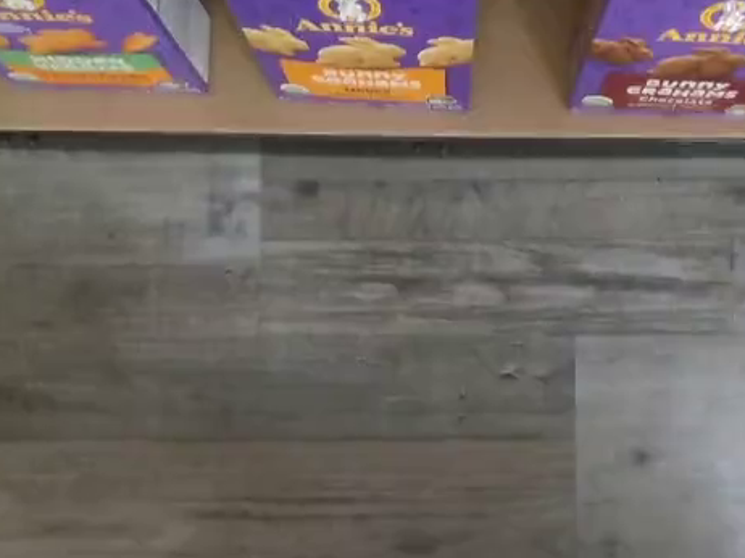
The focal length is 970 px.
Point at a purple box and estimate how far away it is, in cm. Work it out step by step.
Position in the image: (378, 44)
Edges: (250, 46), (474, 46)
Size in the image = 474 - 250 = 224 px
Real size ≈ 13.6 cm
Distance from the camera = focal length × real size / size in the image = 970 × 13.6 / 224 = 58.9 cm
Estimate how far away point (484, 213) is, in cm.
76.6
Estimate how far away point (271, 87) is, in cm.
69.7
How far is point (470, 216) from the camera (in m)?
0.766
